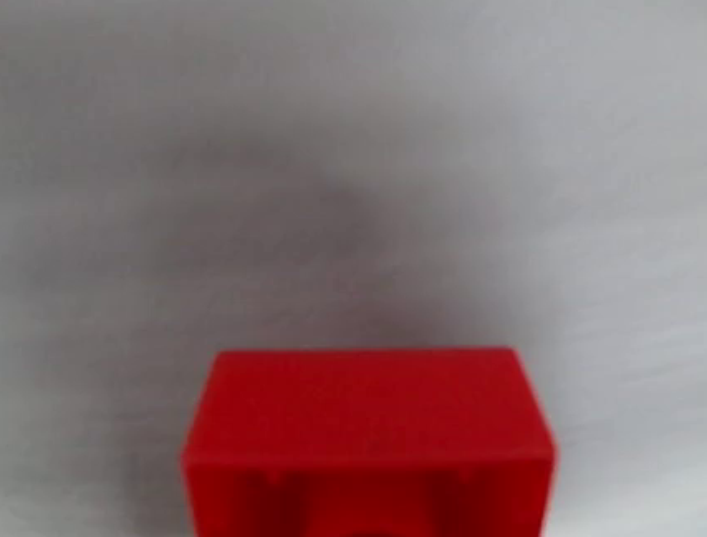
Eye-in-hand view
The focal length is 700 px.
> How far away from the viewer does the desk near column 692, row 125 sit? Reply in plain English.
In camera coordinates, the desk near column 692, row 125 has a depth of 8.4 centimetres.
> Checking: how far is point column 676, row 292 from my camera right now? Reply in plain English.
In camera coordinates, point column 676, row 292 has a depth of 9.2 centimetres.
> What's the distance from my viewpoint to point column 618, row 267? Reply in plain English.
The distance from the camera to point column 618, row 267 comes out to 8.9 centimetres.
> how far is the desk near column 692, row 125 from point column 85, row 27 in real life
Reply in plain English.
Going straight from point column 85, row 27 to the desk near column 692, row 125 covers 7.8 centimetres.
